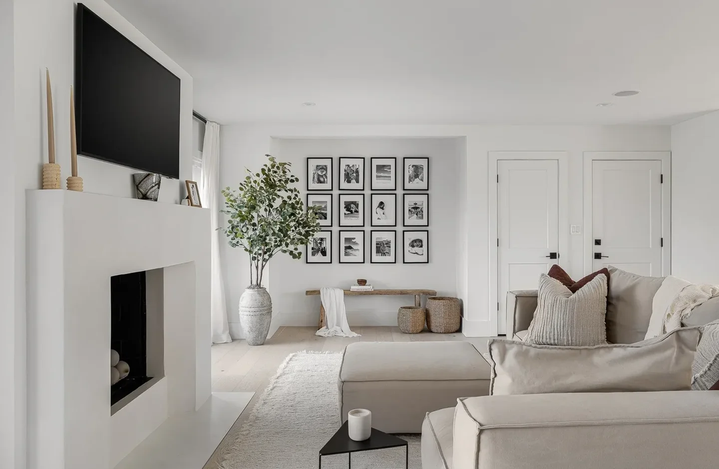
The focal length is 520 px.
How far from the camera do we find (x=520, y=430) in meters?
1.23

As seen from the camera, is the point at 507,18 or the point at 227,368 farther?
the point at 227,368

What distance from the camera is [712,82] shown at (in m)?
4.05

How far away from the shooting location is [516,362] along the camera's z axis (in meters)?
1.52

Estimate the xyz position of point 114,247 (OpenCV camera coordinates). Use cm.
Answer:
(-109, 6, 229)

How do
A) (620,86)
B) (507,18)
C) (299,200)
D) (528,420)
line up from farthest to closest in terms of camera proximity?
(299,200)
(620,86)
(507,18)
(528,420)

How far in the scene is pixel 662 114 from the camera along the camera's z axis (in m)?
5.21

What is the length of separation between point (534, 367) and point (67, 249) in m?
1.68

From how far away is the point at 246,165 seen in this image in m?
5.70

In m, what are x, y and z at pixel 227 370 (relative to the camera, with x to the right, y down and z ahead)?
(-1.12, 1.16, 4.41)

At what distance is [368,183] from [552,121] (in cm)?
222

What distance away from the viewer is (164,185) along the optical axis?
3.15 m

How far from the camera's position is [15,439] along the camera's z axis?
1.81m

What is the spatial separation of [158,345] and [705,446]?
2.93m

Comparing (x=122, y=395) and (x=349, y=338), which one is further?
(x=349, y=338)

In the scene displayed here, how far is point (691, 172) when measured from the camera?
18.0 feet

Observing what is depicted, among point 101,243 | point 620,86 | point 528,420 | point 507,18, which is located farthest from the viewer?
point 620,86

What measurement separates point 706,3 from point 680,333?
1.98m

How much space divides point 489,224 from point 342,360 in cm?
320

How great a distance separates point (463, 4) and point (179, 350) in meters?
2.64

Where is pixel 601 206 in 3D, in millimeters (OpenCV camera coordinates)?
(2752, -315, 5867)

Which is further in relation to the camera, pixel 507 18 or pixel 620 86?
pixel 620 86

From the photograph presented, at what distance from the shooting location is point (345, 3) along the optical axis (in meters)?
2.58
